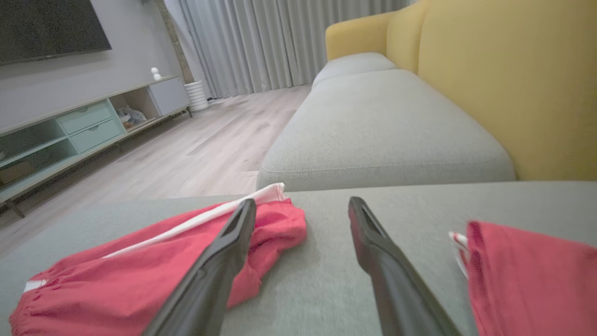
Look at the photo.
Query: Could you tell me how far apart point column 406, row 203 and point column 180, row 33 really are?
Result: 388.8 centimetres
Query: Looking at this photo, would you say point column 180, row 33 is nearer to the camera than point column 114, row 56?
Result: no
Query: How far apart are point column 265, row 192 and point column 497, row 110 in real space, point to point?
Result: 57.3 centimetres
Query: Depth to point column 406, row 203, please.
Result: 29.5 centimetres
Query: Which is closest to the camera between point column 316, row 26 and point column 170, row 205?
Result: point column 170, row 205
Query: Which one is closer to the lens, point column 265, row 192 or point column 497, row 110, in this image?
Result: point column 265, row 192
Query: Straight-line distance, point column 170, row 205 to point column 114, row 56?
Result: 279.1 centimetres
